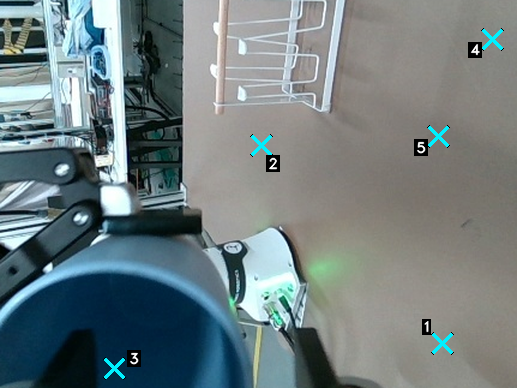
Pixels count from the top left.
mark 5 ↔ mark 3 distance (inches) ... 20.7
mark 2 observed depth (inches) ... 41.1
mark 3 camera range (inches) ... 7.0
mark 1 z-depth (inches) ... 25.6
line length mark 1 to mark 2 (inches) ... 21.9
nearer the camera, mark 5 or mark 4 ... mark 4
